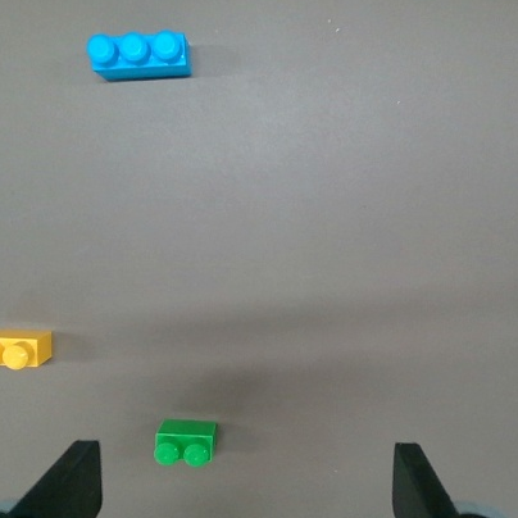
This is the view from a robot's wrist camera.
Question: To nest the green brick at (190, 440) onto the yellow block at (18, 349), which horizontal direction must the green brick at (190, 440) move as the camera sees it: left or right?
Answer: Left

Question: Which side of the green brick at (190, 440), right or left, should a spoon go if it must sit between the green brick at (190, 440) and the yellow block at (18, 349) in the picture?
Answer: Left

